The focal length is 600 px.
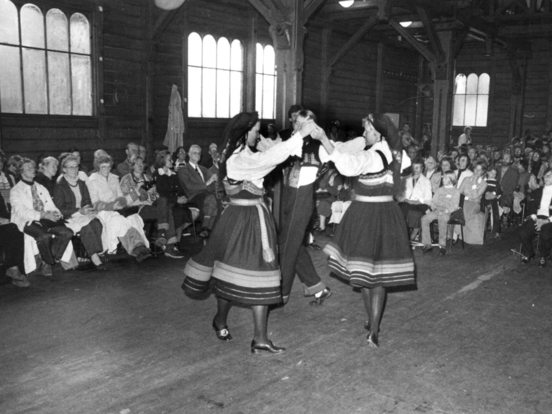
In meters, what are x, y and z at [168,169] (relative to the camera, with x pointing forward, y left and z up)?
(7.93, 1.42, 0.50)

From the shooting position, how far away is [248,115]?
4.06 m

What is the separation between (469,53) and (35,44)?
14.4 meters

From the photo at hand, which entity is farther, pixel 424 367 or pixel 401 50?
pixel 401 50

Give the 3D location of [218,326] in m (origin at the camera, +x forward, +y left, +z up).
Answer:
(4.40, 0.43, -0.88)

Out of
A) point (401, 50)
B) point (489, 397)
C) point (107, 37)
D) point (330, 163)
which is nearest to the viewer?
point (489, 397)

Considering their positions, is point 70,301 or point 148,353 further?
point 70,301

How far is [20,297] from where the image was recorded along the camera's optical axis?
5392 mm

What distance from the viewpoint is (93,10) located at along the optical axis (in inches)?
383

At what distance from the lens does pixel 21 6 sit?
345 inches

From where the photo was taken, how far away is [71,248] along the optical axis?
6279 millimetres

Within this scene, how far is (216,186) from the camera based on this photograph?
7.95 meters

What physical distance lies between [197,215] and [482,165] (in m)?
3.92

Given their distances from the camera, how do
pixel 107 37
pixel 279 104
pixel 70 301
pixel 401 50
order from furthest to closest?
pixel 401 50 > pixel 107 37 > pixel 279 104 > pixel 70 301

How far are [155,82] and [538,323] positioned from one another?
26.5 feet

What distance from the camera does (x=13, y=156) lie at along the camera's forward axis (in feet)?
22.5

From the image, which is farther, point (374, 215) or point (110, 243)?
point (110, 243)

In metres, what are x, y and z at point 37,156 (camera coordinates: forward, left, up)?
(9.16, 3.67, 0.77)

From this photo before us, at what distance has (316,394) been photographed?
3.52 meters

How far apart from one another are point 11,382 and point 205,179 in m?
4.88

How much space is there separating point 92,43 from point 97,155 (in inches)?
122

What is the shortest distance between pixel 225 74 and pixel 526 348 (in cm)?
930

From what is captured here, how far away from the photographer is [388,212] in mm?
4247
